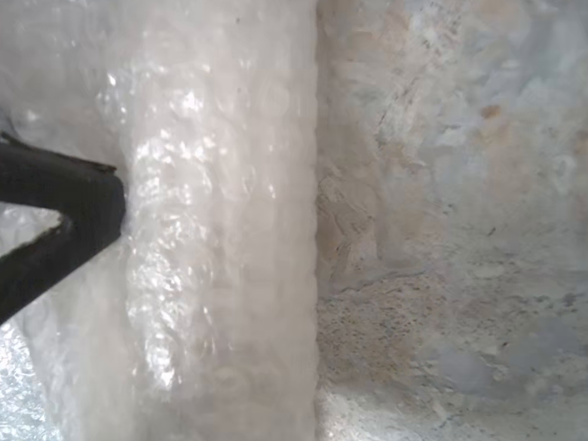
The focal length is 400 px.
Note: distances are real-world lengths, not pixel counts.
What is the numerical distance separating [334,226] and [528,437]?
0.293 ft

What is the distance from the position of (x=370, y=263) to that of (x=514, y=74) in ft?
0.229

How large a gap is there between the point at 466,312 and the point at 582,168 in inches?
2.08

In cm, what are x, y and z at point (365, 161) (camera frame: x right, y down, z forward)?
(2.3, -1.8, 14.6)

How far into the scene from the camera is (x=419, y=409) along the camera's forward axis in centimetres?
14.3

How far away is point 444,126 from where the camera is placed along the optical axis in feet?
0.469

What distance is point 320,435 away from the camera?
147 mm

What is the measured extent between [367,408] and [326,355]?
0.073 ft

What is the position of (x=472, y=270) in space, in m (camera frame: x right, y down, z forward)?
(0.057, 0.016, 0.142)

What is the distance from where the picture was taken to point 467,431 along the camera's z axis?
14.1cm

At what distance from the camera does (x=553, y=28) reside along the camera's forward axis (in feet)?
0.458

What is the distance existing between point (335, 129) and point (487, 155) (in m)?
0.049

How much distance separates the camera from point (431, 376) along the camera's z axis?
0.468 feet

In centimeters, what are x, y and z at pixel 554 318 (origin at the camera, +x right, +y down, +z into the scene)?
(8.1, 3.0, 13.9)

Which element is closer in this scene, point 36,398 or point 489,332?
point 489,332

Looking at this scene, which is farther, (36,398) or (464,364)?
(36,398)

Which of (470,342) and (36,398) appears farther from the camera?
(36,398)

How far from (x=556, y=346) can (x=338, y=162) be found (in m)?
0.088

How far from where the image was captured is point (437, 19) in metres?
0.144

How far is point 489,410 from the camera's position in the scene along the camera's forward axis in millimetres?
140

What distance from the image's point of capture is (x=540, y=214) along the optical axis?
13.9cm
